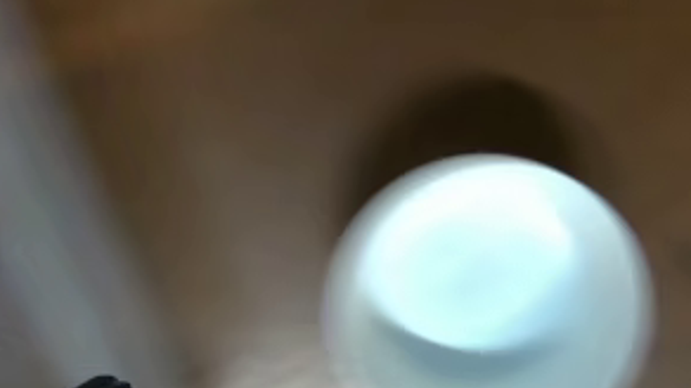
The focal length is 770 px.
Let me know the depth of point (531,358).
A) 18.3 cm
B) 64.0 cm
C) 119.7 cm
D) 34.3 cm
D
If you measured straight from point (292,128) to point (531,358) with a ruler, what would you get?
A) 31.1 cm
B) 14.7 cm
B
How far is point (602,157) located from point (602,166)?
0.4 cm
